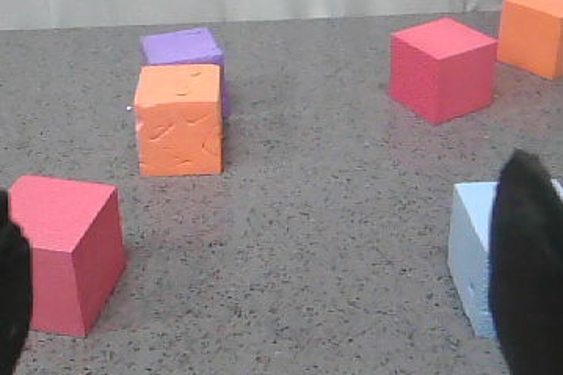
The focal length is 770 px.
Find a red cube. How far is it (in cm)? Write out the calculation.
Position in the image: (441, 58)
Endpoints: (391, 69), (493, 73)
Size in the image = √((493 - 391)² + (73 - 69)²) = 102 px
Actual size ≈ 8.2 cm
Depth = focal length · actual size / size in the image = 770 · 8.2 / 102 = 61.9 cm
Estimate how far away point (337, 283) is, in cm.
46.4
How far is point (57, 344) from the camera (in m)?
0.429
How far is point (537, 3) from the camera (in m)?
0.680
